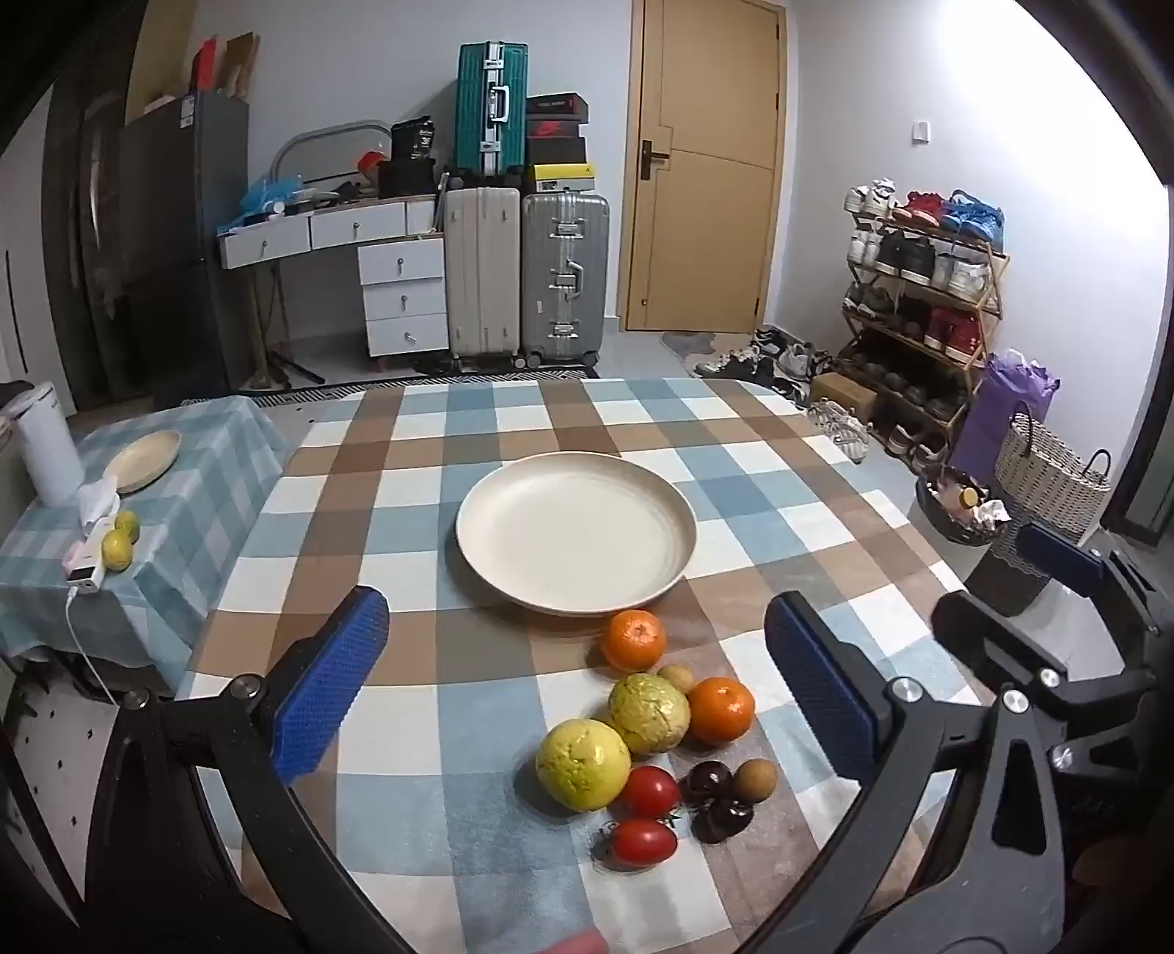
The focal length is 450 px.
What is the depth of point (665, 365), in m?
2.014
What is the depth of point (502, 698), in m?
0.251
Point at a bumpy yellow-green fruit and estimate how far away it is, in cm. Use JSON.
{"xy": [585, 763], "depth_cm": 17.9}
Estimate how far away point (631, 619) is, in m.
0.270
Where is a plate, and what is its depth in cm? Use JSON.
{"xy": [572, 534], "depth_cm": 38.0}
